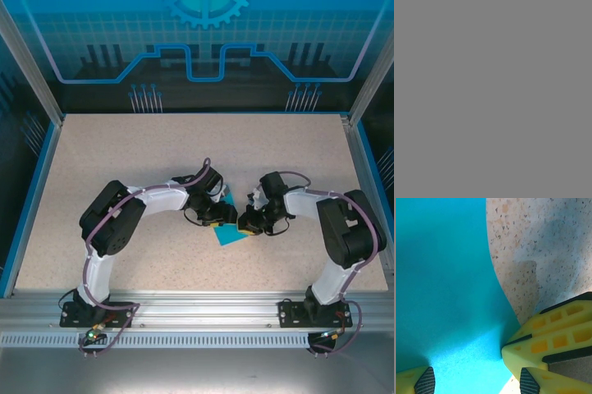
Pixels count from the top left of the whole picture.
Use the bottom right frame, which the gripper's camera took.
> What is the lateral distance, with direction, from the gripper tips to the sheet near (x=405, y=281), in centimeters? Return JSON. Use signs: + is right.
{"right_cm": -2.9}
